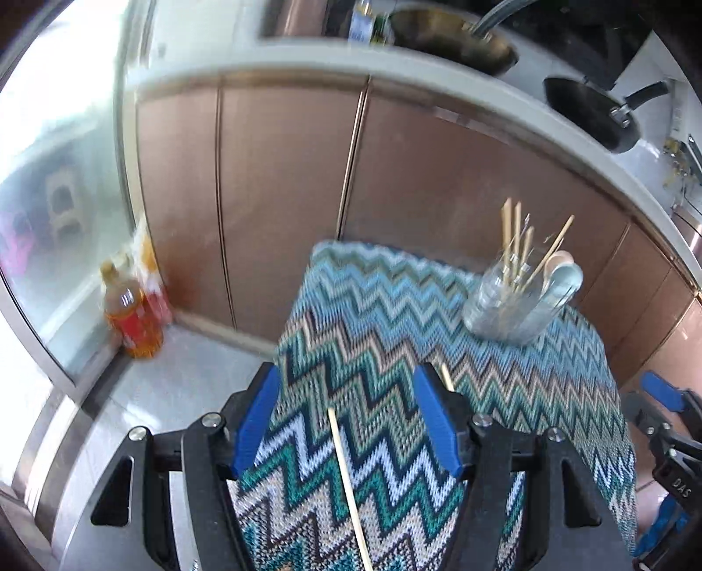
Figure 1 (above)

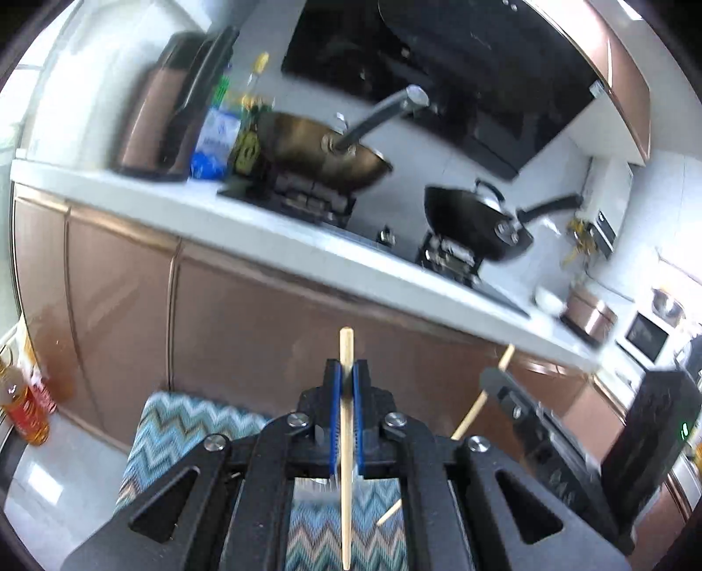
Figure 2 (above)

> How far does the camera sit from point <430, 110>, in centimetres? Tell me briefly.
The z-distance from the camera to point <430, 110> is 67.4 cm.
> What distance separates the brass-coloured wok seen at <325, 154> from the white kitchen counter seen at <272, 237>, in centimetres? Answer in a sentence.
distance from the brass-coloured wok seen at <325, 154> to the white kitchen counter seen at <272, 237> is roughly 22.3 cm
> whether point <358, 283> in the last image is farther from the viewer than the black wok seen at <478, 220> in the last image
No
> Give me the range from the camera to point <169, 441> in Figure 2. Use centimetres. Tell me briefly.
The depth of point <169, 441> in Figure 2 is 30.7 cm.
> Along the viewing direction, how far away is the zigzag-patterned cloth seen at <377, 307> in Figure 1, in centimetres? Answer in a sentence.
The camera is separated from the zigzag-patterned cloth seen at <377, 307> in Figure 1 by 36.4 cm.
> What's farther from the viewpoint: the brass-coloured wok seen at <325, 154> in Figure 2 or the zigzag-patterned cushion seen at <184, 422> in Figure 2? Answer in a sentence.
Of the brass-coloured wok seen at <325, 154> in Figure 2 and the zigzag-patterned cushion seen at <184, 422> in Figure 2, the one sitting further away is the brass-coloured wok.
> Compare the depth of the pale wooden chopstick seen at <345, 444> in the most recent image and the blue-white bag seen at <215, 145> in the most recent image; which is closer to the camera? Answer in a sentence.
Of the pale wooden chopstick seen at <345, 444> in the most recent image and the blue-white bag seen at <215, 145> in the most recent image, nearest the camera position is the pale wooden chopstick.
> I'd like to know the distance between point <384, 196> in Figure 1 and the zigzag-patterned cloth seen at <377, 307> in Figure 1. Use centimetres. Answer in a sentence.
Point <384, 196> in Figure 1 and the zigzag-patterned cloth seen at <377, 307> in Figure 1 are 18.8 cm apart.
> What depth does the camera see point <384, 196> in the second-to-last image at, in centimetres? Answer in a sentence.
Measured from the camera, point <384, 196> in the second-to-last image is 42.0 cm away.
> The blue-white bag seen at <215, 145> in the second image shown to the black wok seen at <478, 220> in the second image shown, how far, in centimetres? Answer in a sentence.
The direct distance between the blue-white bag seen at <215, 145> in the second image shown and the black wok seen at <478, 220> in the second image shown works out to 57.8 cm.
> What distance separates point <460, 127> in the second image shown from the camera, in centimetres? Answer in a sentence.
In camera coordinates, point <460, 127> in the second image shown has a depth of 69.9 cm.
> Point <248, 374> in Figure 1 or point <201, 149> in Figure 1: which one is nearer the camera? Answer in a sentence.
Comparing point <248, 374> in Figure 1 and point <201, 149> in Figure 1, the smaller distance from the camera belongs to point <201, 149> in Figure 1.
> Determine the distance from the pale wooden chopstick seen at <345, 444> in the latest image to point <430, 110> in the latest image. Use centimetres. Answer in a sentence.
The segment joining the pale wooden chopstick seen at <345, 444> in the latest image and point <430, 110> in the latest image has a length of 90.1 cm.
